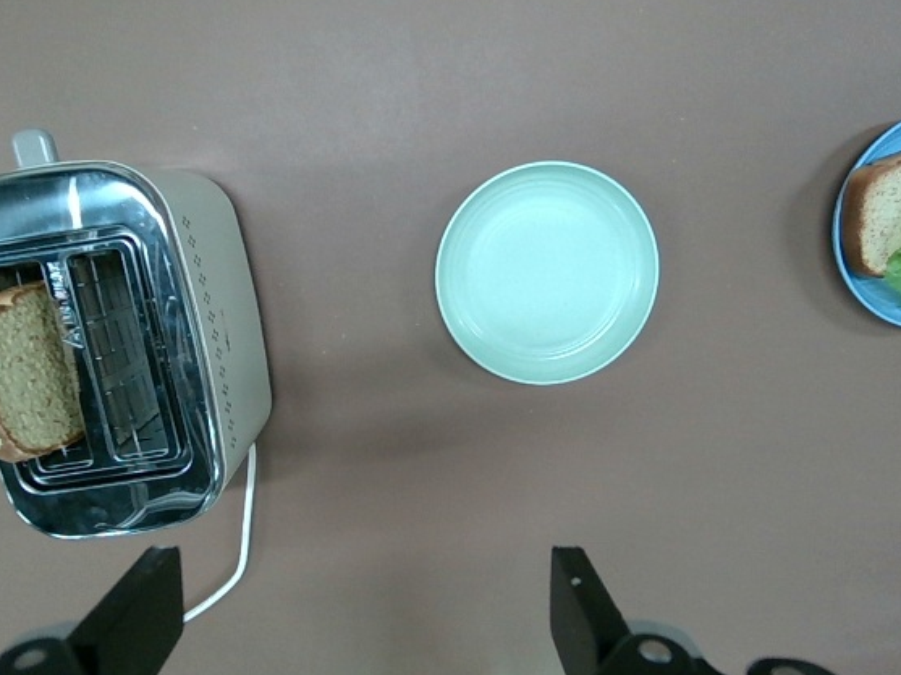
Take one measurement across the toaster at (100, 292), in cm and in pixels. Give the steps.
Actual span ≈ 24.4 cm
Edge pixels: (67, 162), (159, 526)
Span in the image = √((159 − 67)² + (526 − 162)²) = 375 px
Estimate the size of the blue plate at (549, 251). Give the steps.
Actual span ≈ 19.9 cm
Edge pixels: (546, 162), (546, 384)
Span in the image = 384 − 162 = 222 px
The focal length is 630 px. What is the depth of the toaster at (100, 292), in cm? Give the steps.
Depth = focal length × actual span / span in the image = 630 × 24.4 / 375 = 41.0 cm
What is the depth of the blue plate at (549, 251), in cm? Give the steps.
Depth = focal length × actual span / span in the image = 630 × 19.9 / 222 = 56.5 cm
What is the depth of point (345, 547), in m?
0.63
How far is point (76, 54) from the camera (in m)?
0.54
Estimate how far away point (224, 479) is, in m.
0.43
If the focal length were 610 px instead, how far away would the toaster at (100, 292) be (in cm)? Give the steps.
Depth = focal length × actual span / span in the image = 610 × 24.4 / 375 = 39.7 cm
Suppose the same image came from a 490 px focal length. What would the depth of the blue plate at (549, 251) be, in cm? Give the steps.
Depth = focal length × actual span / span in the image = 490 × 19.9 / 222 = 43.9 cm
